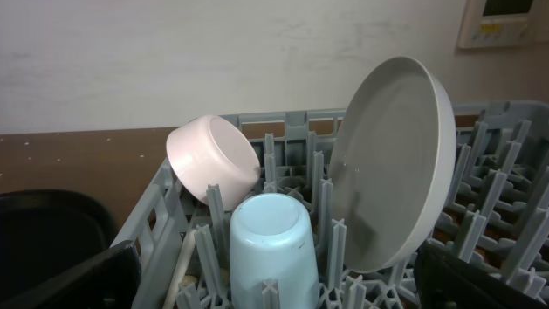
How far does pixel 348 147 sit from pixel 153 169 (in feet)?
1.09

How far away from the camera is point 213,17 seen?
53.5 cm

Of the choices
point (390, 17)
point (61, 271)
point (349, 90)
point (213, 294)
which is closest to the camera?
point (213, 294)

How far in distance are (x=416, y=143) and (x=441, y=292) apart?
0.15 meters

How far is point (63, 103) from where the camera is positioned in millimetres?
622

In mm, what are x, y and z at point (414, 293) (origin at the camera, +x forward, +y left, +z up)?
(253, -125, -125)

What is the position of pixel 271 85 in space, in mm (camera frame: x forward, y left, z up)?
(599, 7, 145)

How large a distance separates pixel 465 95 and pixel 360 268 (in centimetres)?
54.6

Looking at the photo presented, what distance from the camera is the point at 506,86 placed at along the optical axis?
595 millimetres

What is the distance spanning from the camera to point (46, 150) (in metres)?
0.57

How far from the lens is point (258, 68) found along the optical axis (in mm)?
581

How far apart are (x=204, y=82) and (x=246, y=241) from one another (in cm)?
47.4

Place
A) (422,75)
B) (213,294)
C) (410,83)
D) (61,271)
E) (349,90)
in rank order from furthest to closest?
1. (349,90)
2. (61,271)
3. (213,294)
4. (410,83)
5. (422,75)

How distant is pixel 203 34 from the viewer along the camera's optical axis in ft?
1.80

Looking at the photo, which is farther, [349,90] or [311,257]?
[349,90]

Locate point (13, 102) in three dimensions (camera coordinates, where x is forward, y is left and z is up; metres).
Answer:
(0.622, 0.581, 0.116)

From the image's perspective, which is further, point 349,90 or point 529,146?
point 349,90

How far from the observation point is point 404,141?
23.5 centimetres

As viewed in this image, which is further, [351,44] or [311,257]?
[351,44]

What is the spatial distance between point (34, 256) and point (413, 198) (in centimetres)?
40.3

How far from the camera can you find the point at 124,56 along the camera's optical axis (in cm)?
57.1

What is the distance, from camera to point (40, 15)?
21.06 inches

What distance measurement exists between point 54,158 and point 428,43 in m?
0.76
